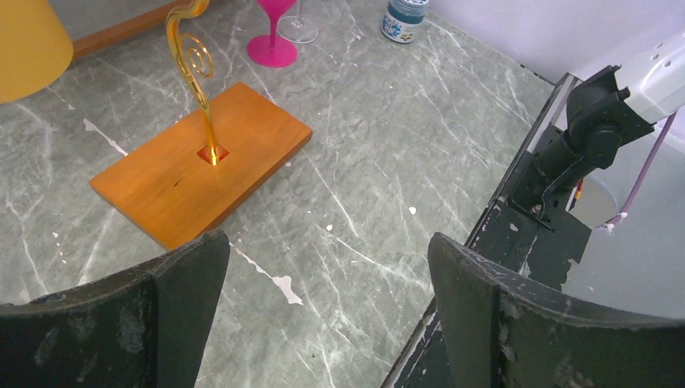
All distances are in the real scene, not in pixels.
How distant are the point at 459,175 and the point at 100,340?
45.1 centimetres

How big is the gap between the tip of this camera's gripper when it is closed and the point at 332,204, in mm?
253

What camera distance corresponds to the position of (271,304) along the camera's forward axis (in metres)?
0.330

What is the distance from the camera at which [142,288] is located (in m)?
0.086

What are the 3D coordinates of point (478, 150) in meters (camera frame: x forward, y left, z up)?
(0.499, -0.197, 0.065)

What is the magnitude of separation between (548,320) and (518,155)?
50.7 cm

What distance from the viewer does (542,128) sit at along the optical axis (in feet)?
1.829

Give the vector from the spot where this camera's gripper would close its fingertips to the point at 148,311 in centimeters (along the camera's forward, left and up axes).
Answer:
(-6.2, 4.3, -1.2)

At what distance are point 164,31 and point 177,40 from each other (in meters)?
0.272

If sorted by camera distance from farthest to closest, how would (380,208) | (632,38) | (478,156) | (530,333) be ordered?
(632,38), (478,156), (380,208), (530,333)

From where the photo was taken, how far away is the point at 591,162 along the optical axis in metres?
0.411

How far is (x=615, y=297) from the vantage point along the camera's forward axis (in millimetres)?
410

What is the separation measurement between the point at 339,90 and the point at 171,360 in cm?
45.6

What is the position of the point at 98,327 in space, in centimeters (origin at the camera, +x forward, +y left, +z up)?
(7.0, 4.9, -2.7)

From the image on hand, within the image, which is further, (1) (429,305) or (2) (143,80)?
(2) (143,80)

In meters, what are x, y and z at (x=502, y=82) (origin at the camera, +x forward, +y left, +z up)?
(0.604, -0.280, 0.199)

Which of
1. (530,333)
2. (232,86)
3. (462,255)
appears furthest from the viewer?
(232,86)

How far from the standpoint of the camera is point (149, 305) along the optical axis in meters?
0.088

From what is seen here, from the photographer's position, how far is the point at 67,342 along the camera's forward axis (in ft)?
0.204

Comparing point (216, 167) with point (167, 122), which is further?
point (167, 122)

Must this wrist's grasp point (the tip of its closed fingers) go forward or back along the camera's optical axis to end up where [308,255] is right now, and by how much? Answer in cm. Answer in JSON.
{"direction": "forward", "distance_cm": 21.5}

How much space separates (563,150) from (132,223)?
0.505 metres

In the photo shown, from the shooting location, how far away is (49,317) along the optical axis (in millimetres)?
59

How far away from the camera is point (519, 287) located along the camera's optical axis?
0.087m

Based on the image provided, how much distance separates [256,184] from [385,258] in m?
0.162

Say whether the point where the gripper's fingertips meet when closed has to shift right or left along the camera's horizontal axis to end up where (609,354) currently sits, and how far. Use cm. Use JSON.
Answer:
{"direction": "right", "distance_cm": 4.5}

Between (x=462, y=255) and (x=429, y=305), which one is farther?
(x=429, y=305)
